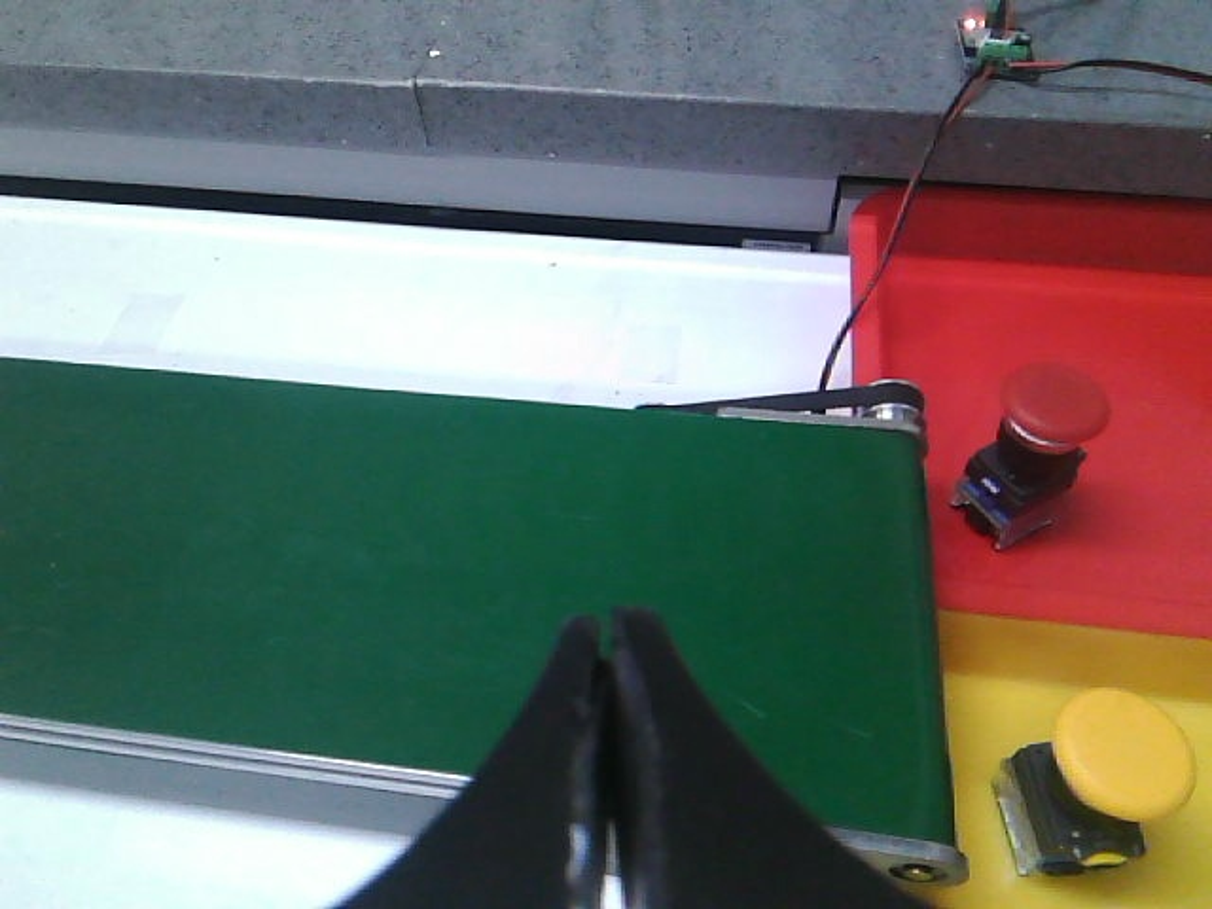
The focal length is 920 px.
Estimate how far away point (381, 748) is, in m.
0.284
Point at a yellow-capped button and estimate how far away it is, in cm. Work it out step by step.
Pixel: (1099, 777)
Edges: (1102, 813), (1147, 700)
Size in pixels = √((1147 − 1102)² + (813 − 700)²) = 122 px
Actual size ≈ 3.6 cm
Depth = focal length × actual size ÷ size in pixels = 920 × 3.6 ÷ 122 = 27.1 cm
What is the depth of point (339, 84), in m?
0.478
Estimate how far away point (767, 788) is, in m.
0.075
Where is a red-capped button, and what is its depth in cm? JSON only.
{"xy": [1027, 445], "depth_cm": 34.7}
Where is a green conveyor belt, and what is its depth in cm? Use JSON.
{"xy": [438, 570], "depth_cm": 32.2}
